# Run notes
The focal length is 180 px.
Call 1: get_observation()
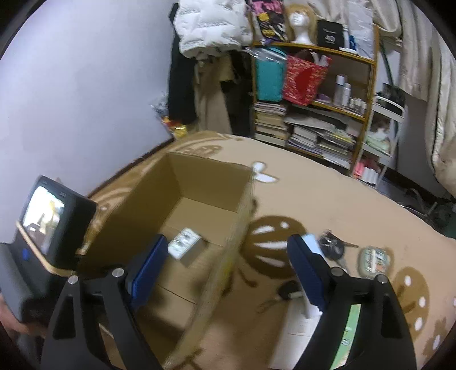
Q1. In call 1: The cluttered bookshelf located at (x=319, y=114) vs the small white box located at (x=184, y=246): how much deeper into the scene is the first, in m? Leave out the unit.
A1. 0.655

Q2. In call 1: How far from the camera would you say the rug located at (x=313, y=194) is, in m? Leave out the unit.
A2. 0.330

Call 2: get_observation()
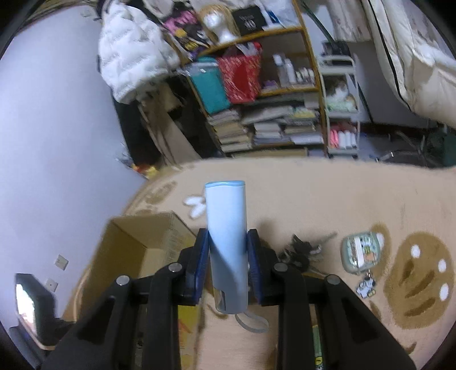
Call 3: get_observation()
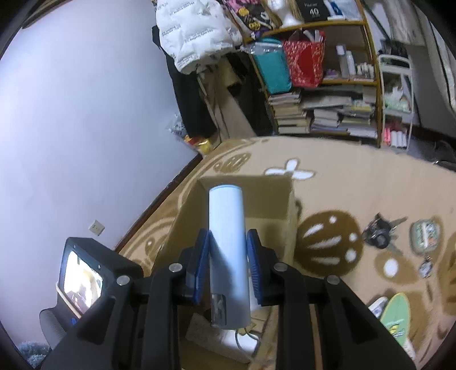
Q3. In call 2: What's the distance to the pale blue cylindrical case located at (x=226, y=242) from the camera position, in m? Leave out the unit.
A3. 0.110

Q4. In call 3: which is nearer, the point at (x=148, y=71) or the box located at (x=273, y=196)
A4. box located at (x=273, y=196)

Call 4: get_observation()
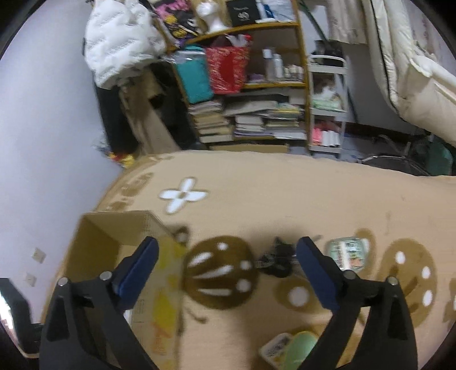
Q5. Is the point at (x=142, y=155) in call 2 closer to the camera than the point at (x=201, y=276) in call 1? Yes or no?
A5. No.

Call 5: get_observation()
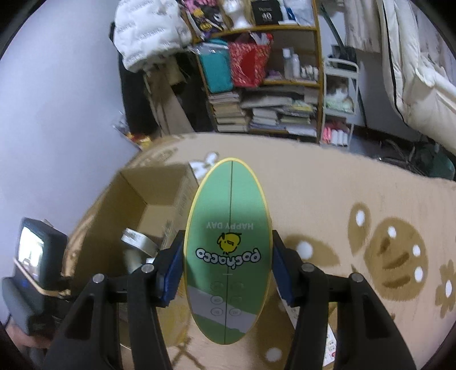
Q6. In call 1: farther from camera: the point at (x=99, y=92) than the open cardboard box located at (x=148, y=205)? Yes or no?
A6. Yes.

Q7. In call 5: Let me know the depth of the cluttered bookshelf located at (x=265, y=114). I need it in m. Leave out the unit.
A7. 0.980

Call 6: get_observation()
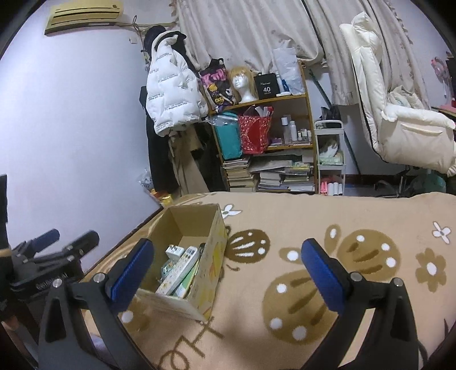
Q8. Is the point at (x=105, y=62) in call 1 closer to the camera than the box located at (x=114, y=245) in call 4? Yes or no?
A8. No.

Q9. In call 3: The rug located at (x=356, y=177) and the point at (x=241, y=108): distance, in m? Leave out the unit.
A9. 0.910

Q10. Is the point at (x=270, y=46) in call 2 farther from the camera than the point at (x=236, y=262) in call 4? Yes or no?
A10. Yes.

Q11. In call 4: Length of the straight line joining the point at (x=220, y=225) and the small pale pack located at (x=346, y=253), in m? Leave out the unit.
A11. 0.193

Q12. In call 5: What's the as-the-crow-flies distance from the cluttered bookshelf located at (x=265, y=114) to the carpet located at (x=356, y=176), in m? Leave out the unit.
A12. 0.806

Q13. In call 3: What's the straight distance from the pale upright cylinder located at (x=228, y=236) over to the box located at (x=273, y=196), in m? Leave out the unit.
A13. 0.147

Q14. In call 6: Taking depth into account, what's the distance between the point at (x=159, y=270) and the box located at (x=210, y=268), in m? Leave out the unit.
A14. 0.144

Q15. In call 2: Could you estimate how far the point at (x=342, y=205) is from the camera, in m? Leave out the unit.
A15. 0.249

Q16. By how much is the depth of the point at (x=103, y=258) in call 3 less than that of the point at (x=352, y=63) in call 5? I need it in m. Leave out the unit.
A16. 0.411

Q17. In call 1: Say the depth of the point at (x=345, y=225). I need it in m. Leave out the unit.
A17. 0.268

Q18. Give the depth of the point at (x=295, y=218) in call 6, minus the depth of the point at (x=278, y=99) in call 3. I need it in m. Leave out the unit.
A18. -0.427

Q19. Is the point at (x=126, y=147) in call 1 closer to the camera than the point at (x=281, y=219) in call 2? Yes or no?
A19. No.

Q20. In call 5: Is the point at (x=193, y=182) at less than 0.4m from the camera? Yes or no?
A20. Yes.

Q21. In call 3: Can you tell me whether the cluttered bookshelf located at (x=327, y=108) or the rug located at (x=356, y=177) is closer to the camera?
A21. rug

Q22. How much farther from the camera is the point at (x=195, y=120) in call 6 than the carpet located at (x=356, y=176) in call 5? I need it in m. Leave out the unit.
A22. 0.715

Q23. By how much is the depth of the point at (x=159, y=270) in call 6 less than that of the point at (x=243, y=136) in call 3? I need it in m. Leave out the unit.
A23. 0.774

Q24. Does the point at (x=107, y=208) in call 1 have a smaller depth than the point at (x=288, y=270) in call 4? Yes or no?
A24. No.

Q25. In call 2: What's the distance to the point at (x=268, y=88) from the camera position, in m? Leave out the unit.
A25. 0.824

